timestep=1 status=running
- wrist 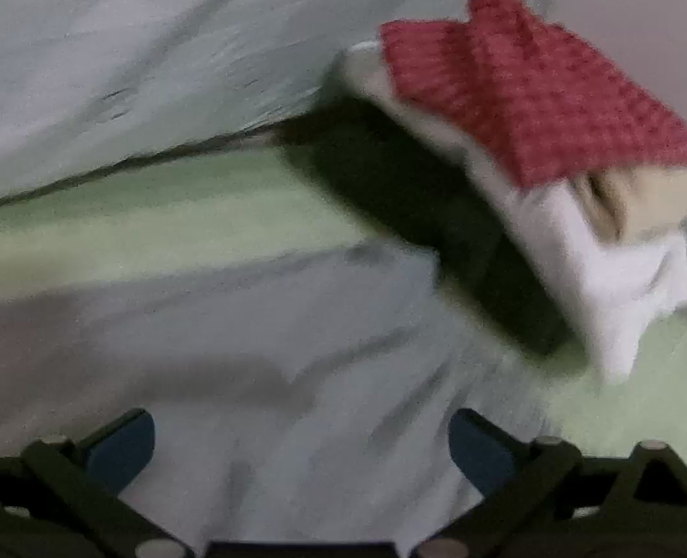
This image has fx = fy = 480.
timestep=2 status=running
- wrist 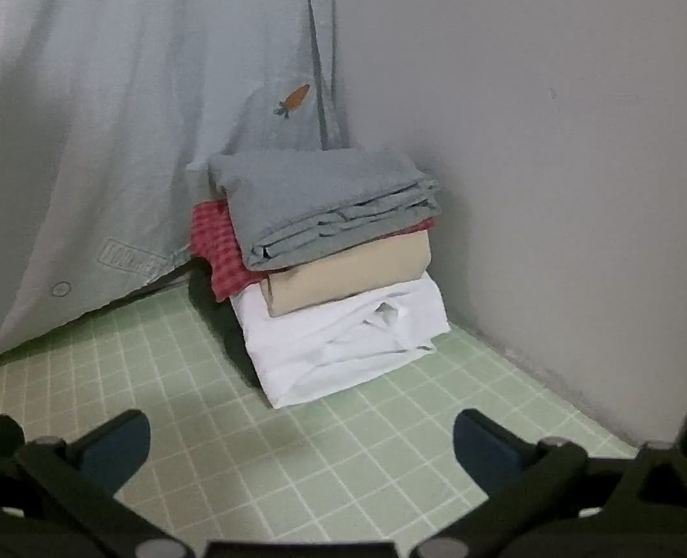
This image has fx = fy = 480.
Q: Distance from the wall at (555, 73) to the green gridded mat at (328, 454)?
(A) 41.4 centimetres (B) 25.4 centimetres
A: (A) 41.4 centimetres
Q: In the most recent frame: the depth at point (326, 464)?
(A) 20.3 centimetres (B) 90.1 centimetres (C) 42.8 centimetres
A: (C) 42.8 centimetres
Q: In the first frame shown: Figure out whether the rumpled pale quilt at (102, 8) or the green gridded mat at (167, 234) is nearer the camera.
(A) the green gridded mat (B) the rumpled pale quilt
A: (B) the rumpled pale quilt
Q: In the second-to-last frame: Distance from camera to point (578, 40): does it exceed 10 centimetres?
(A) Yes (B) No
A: (A) Yes
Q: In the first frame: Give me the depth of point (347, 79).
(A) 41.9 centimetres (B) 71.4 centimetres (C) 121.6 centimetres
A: (A) 41.9 centimetres
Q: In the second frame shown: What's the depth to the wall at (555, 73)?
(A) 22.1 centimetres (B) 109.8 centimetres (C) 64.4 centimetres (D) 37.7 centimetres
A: (D) 37.7 centimetres
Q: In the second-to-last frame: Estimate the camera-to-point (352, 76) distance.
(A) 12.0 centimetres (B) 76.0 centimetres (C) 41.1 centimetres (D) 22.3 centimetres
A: (C) 41.1 centimetres
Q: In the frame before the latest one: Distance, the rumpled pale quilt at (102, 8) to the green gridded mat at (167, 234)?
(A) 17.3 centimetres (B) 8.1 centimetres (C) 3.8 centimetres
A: (A) 17.3 centimetres
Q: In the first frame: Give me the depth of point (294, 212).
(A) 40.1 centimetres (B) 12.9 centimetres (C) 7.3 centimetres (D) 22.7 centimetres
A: (A) 40.1 centimetres
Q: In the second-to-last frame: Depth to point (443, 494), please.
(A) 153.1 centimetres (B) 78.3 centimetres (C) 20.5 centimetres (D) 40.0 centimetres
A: (C) 20.5 centimetres
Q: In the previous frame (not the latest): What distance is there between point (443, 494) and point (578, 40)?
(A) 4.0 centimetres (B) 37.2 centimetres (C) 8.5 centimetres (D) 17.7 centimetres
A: (B) 37.2 centimetres
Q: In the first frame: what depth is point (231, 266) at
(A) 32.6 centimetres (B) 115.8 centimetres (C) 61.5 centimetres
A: (A) 32.6 centimetres
